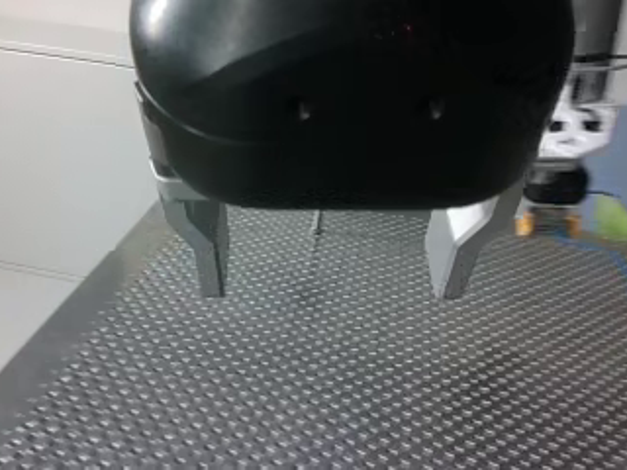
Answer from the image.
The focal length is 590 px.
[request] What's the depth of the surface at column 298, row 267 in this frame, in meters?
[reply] 0.790 m.
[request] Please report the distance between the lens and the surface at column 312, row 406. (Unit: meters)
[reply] 0.576 m.
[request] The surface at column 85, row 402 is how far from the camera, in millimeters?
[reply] 542 mm.
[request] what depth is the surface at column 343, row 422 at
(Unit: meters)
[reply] 0.562 m.
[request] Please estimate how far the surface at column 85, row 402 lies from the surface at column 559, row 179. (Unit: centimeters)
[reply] 54.8 cm.
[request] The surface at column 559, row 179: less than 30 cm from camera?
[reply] Nope.
